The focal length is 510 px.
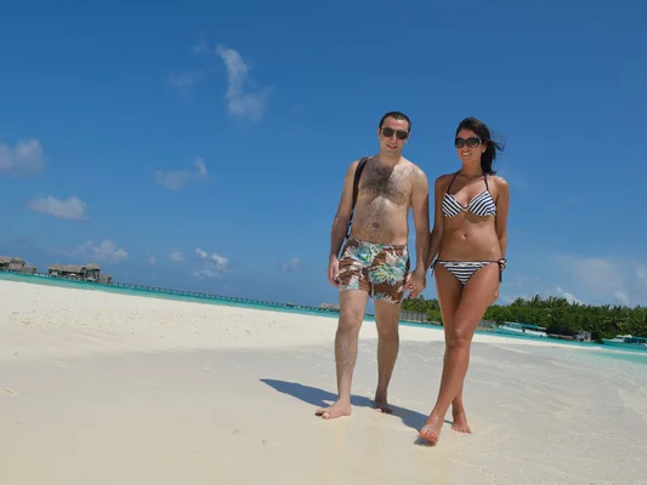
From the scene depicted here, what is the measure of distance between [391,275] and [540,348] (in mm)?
22743

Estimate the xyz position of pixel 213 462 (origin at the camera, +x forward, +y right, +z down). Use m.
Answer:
(2.24, -0.49, 0.97)

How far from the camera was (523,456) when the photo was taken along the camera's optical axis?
3.07 m

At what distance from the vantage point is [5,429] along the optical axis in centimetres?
233

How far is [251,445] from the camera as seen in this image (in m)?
2.57

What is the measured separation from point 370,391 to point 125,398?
2663 millimetres

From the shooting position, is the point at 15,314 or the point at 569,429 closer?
the point at 569,429

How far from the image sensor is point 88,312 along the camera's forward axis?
9.56 m

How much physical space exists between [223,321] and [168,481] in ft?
34.5

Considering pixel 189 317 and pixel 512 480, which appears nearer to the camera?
pixel 512 480

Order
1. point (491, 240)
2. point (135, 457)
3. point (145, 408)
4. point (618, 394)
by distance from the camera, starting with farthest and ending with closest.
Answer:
point (618, 394) > point (491, 240) > point (145, 408) > point (135, 457)

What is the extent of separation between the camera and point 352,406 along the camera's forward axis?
4.11 metres

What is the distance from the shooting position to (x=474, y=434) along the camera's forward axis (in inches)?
142

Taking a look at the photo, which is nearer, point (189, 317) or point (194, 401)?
point (194, 401)

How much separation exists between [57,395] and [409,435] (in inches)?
87.4

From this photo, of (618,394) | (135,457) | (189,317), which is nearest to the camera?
(135,457)

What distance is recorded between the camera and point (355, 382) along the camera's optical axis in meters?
5.71

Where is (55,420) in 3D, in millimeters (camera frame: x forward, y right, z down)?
(2578, -1361, 902)

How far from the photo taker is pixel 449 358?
360 centimetres

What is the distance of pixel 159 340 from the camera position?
707 cm

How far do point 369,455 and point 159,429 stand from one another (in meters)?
1.11

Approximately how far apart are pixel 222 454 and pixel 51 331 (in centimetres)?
473

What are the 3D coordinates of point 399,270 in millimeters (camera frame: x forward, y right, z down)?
(4124, 622, 231)
